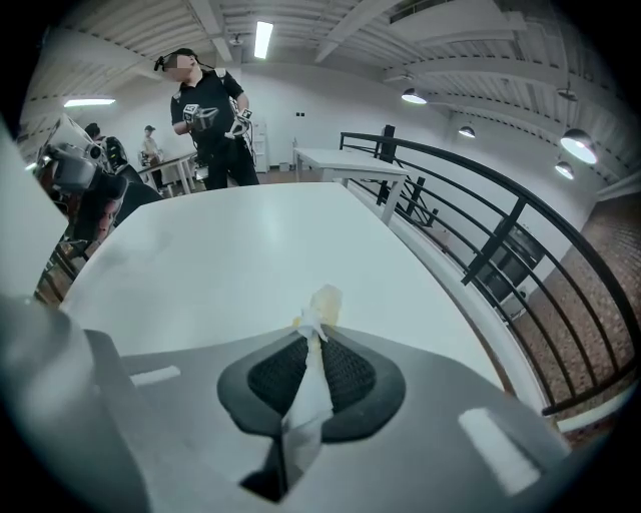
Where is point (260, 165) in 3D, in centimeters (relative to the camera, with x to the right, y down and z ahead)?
(-136.2, -196.7, 307.7)

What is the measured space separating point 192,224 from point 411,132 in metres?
5.552

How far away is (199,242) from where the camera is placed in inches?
6.90

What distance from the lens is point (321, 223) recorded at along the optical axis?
22.6 cm

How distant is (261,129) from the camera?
8.591ft

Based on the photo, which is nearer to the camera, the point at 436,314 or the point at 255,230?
the point at 436,314

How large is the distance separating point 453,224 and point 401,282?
551.9 cm

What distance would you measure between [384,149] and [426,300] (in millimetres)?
3522

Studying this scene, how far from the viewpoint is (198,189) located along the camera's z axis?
2.458 m

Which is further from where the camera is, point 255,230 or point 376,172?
point 376,172

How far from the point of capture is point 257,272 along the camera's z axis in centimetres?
14.7

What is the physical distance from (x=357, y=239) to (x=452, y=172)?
237.36 inches

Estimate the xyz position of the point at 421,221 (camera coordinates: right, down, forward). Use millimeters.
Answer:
(3283, -951, 4327)

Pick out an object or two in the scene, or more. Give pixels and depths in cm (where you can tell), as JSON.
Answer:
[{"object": "black railing", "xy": [481, 201]}, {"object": "tabletop", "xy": [231, 262], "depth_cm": 15.5}]

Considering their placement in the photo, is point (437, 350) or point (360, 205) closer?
point (437, 350)

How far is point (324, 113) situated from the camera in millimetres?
2828

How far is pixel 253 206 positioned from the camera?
25.6cm

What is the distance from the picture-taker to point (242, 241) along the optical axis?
0.182 m
